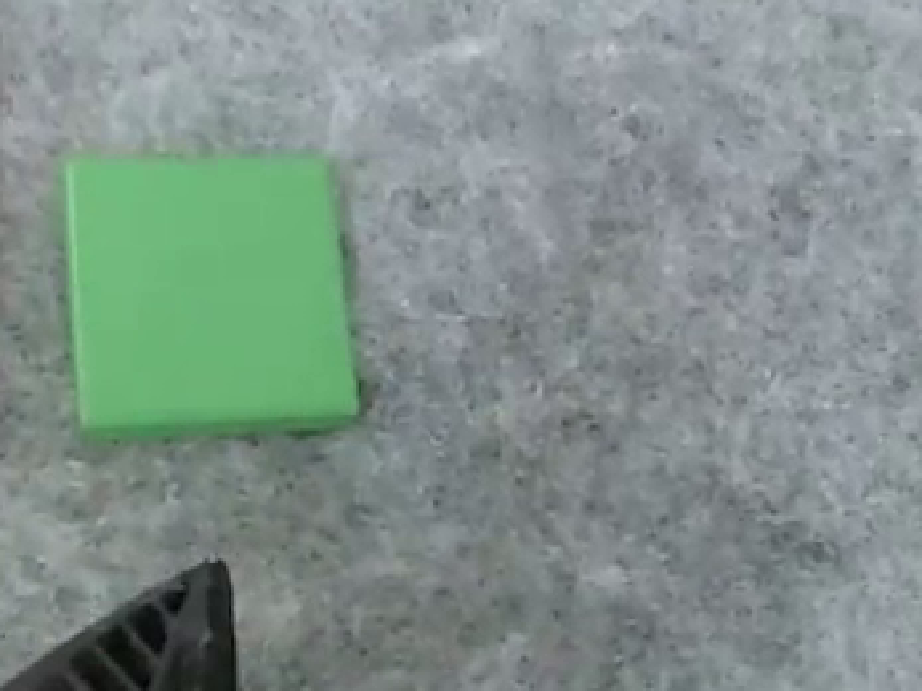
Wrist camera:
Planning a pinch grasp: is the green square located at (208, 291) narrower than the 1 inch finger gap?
No.
